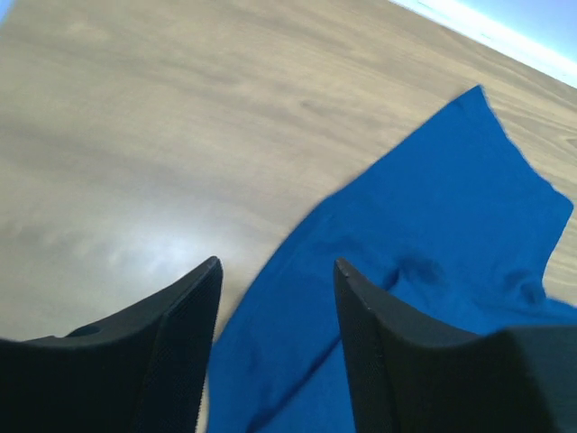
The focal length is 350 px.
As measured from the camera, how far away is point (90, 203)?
256mm

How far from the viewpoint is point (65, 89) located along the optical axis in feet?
0.872

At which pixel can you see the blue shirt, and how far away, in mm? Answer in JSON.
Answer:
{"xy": [433, 271], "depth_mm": 303}

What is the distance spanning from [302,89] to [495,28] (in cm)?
23.3

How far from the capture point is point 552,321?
321 millimetres

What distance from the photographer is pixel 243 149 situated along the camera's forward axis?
0.945 feet

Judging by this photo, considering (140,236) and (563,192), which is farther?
(563,192)

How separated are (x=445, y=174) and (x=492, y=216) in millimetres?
60

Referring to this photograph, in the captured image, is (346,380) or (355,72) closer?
(346,380)

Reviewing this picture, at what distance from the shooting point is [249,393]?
25.2 cm

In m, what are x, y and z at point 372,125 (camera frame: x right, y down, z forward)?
(0.074, -0.086, 0.318)

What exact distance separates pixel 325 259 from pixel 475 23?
0.981ft

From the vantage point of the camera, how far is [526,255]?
1.073 ft

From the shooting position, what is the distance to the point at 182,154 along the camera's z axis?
0.908 ft

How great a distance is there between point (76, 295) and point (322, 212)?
0.191 metres

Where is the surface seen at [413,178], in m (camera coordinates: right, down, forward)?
(0.109, -0.038, 0.314)

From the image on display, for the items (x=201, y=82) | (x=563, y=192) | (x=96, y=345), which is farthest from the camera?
(x=563, y=192)

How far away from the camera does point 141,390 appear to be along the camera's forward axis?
72 millimetres
